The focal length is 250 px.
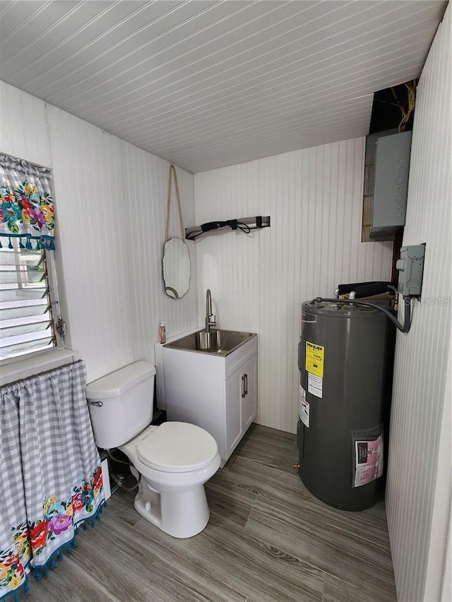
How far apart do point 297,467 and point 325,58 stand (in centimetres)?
234

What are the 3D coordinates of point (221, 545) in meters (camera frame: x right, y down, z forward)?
(-0.02, 1.29, 1.35)

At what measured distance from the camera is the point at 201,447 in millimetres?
1436

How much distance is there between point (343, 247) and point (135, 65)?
5.34 ft

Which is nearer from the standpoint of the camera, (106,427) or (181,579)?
(181,579)

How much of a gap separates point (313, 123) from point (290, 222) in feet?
2.17

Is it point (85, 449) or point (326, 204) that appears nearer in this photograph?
point (85, 449)

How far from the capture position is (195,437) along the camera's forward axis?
5.00ft

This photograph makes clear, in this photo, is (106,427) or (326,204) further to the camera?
(326,204)

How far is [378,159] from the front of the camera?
1.36 meters

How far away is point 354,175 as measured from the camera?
1.81 m

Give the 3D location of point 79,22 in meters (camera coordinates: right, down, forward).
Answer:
(-0.53, -1.00, 0.91)

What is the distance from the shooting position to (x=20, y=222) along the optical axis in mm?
1251

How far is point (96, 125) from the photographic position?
5.16ft

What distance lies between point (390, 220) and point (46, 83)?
1.84m

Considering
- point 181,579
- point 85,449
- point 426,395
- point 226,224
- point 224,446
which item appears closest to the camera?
point 426,395

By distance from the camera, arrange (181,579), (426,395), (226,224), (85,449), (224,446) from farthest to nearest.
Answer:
(226,224), (224,446), (85,449), (181,579), (426,395)

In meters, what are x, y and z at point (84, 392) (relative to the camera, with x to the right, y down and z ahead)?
(-0.80, 0.51, 1.43)

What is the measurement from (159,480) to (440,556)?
1.13 metres

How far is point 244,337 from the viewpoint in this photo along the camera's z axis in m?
2.31

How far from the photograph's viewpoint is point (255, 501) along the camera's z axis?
1.60 m

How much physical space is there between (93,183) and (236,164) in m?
1.21

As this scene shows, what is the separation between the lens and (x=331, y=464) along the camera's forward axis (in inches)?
60.1
